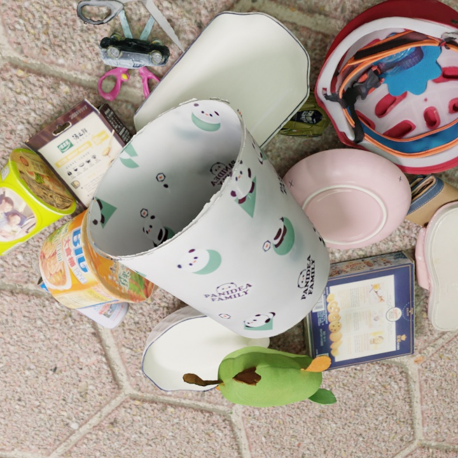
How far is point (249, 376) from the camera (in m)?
0.857
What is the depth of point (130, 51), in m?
0.739
